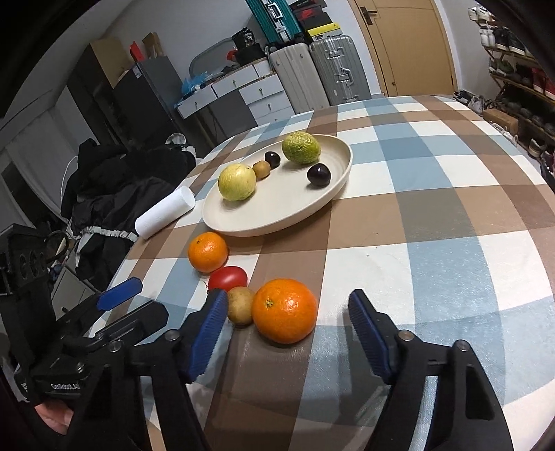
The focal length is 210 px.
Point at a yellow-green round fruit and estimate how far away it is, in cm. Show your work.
Position in the image: (238, 182)
Edge pixels: (217, 184), (256, 180)
Size in pixels = sqrt((256 - 217)^2 + (184 - 180)^2) = 39 px
Real size ≈ 4.9 cm
Depth = focal length * real size / size in pixels = 210 * 4.9 / 39 = 26.4 cm
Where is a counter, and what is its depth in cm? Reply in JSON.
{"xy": [434, 215], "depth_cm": 15.0}
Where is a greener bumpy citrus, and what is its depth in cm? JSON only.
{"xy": [301, 147], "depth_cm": 25.0}
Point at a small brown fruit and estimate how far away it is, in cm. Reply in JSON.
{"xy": [240, 305], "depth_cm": 14.1}
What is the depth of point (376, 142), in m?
0.26
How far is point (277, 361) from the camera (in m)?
0.13
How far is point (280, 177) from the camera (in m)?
0.28
